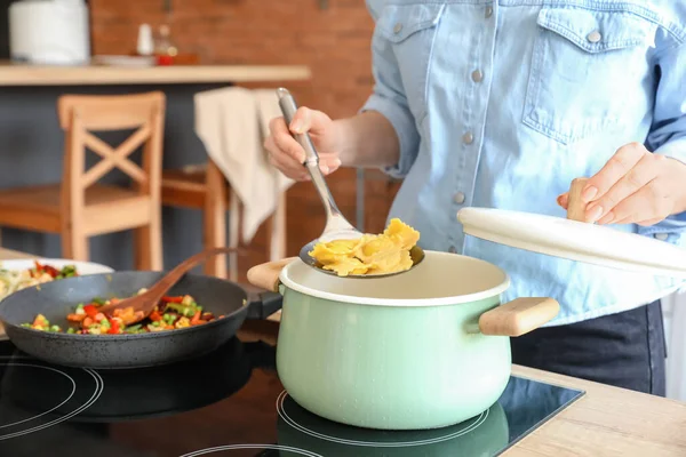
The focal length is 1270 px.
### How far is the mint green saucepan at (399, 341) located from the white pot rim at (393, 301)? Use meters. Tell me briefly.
Approximately 0.04 meters.

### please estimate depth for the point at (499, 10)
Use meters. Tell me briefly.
1.45 meters or so.

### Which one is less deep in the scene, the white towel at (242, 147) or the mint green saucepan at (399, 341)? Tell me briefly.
The nearer one is the mint green saucepan.

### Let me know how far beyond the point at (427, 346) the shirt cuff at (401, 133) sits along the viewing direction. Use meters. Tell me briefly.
Close to 0.57 meters.

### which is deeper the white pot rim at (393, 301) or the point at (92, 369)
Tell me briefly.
It would be the point at (92, 369).

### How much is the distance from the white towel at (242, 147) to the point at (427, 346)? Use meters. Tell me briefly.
My estimate is 2.33 meters.

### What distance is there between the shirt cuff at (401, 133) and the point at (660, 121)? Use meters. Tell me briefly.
About 0.35 meters.

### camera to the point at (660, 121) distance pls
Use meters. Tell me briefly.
The point at (660, 121) sits about 1.44 meters away.

